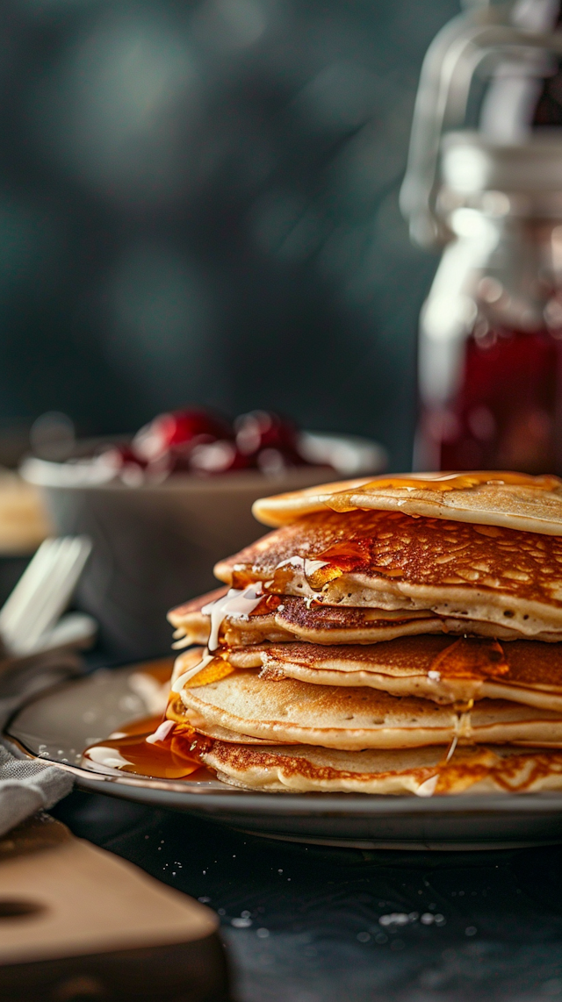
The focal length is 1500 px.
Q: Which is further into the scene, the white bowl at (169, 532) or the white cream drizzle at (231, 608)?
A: the white bowl
